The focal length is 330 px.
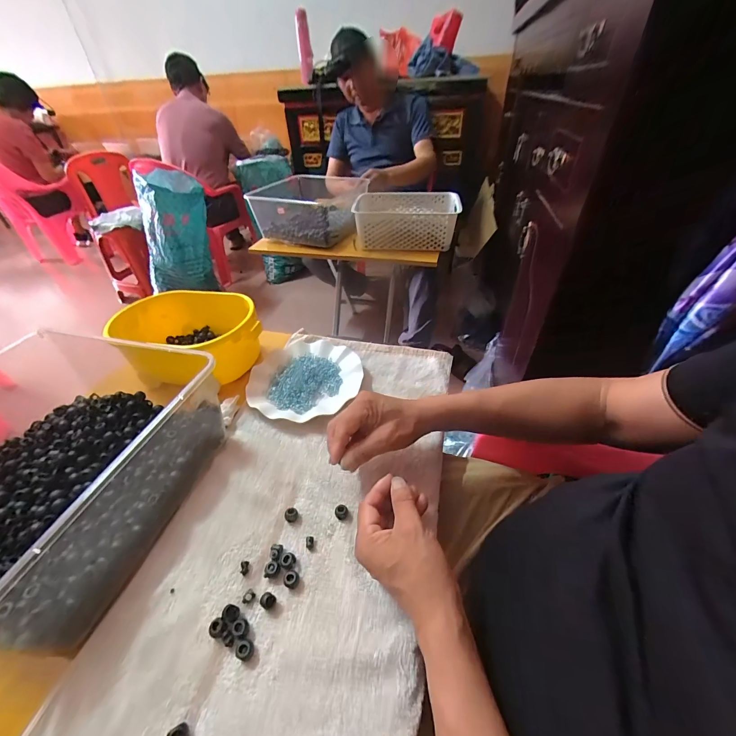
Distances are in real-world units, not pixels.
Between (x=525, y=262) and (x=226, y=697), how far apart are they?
987mm

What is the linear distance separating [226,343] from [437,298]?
103.2 centimetres

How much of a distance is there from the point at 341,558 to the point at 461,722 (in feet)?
0.530

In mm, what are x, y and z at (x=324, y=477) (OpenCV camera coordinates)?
(-57, 141, 425)

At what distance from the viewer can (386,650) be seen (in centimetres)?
29.3

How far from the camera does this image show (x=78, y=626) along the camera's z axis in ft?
0.986

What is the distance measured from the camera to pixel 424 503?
0.363 meters

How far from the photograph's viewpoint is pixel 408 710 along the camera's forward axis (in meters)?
0.268

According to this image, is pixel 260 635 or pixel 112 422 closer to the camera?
pixel 260 635

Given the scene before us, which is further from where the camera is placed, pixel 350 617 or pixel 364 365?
pixel 364 365

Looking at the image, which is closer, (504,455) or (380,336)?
(504,455)

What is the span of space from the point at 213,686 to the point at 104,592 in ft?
0.458

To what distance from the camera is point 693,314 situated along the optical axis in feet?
1.750

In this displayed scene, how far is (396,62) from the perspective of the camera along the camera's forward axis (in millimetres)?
1561

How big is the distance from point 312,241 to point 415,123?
0.864 metres

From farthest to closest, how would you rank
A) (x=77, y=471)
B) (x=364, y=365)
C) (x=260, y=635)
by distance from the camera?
(x=364, y=365), (x=77, y=471), (x=260, y=635)

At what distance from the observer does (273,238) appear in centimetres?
106.0

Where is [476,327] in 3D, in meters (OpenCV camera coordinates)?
(0.475, -0.177, 1.443)

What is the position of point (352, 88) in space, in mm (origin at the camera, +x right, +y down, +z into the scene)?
(-71, -1283, 1510)

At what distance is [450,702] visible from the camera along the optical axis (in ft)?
0.757

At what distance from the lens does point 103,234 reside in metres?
1.595

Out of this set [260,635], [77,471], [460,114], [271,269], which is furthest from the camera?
[271,269]

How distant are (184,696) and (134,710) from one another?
0.133ft
